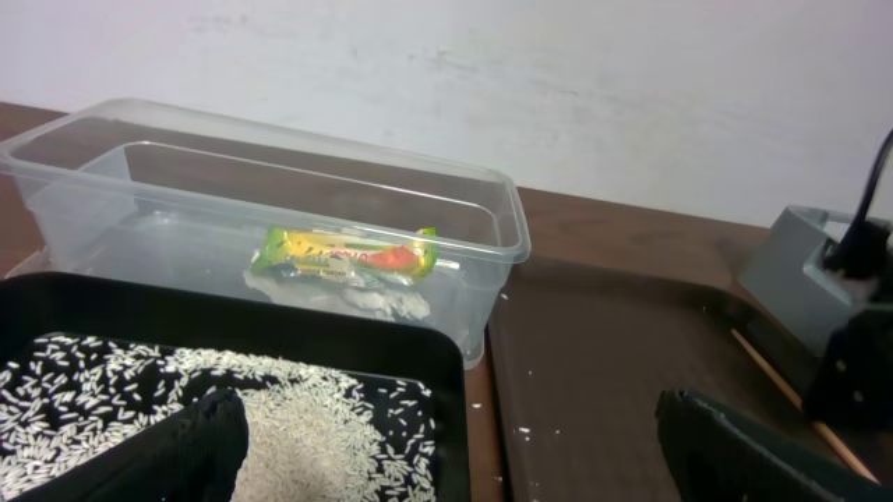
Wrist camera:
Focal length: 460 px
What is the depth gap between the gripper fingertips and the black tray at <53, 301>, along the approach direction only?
about 0.158 m
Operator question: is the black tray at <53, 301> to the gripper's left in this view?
yep
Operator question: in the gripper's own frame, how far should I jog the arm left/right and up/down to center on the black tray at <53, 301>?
left: 0.238 m, then down: 0.074 m
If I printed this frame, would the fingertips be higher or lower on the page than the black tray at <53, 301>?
lower
